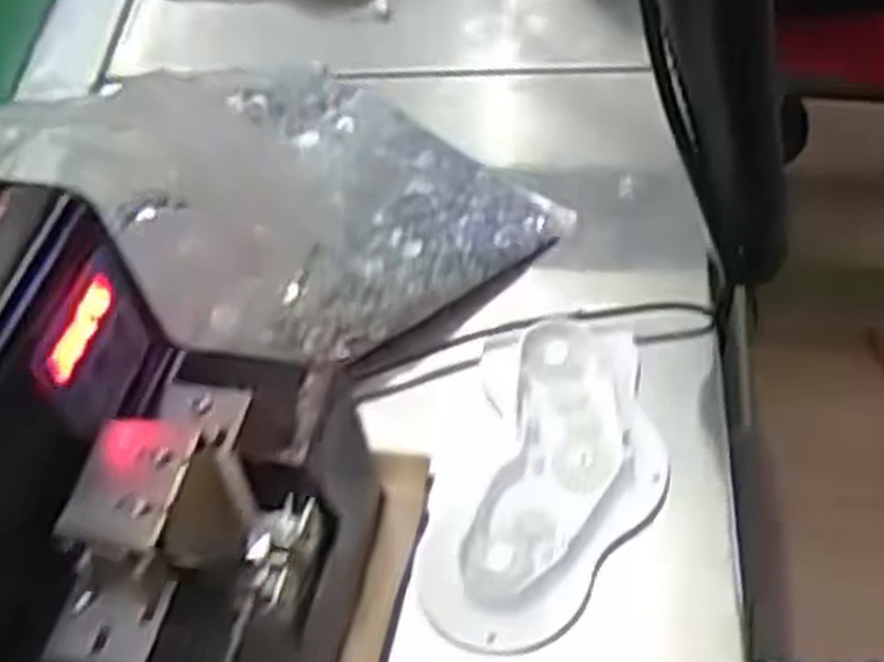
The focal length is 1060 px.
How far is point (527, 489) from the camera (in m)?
0.39
